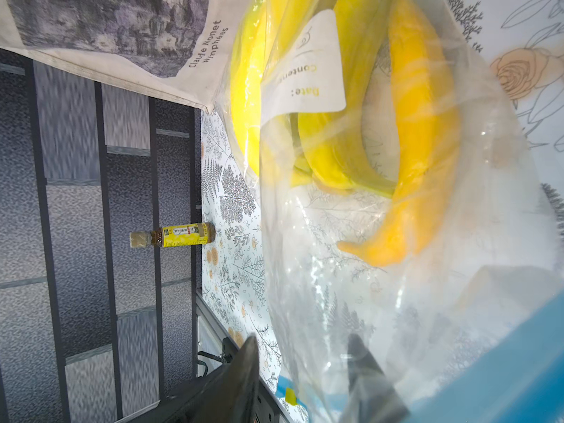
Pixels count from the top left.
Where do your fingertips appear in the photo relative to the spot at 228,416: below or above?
Above
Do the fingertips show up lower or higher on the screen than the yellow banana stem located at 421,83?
Lower
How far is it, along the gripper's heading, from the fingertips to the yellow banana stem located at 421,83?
~9.6 cm
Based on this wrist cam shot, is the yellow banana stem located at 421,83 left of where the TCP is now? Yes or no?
No
